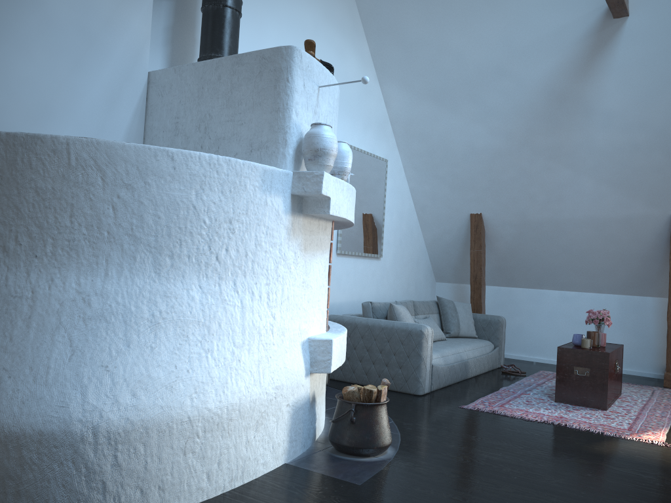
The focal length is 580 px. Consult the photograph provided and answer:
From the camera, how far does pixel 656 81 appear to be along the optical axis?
5.46m

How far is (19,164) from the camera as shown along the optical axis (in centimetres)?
259

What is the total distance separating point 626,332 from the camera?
705cm

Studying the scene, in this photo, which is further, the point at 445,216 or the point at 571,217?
the point at 445,216

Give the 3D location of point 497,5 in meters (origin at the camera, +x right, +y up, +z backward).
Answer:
(1.59, 2.41, -5.69)

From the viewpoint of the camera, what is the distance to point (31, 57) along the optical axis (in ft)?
10.6

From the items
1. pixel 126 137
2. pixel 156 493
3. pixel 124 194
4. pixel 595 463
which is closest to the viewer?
pixel 156 493

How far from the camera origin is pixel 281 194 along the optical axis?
3.17 metres

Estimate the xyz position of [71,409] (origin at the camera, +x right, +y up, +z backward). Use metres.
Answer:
(-1.02, -0.61, -2.24)

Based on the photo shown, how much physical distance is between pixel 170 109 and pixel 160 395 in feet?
6.65

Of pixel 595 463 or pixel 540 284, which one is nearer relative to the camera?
pixel 595 463

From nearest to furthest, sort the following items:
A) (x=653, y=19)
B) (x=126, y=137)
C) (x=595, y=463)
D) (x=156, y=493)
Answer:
(x=156, y=493)
(x=595, y=463)
(x=126, y=137)
(x=653, y=19)

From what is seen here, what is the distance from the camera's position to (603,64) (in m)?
5.58

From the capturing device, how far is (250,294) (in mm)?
2983

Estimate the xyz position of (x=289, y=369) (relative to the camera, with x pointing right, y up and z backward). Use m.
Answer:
(-0.25, -0.64, -3.18)

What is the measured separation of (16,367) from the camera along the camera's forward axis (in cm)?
231

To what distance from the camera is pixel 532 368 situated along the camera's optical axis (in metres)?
7.03

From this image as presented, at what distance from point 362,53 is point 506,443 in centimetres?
448

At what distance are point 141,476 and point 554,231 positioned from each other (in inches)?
231

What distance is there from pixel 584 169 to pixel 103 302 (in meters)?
5.43

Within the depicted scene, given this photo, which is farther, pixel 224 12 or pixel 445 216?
pixel 445 216

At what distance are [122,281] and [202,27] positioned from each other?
88.7 inches

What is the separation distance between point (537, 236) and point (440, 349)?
2.34 m
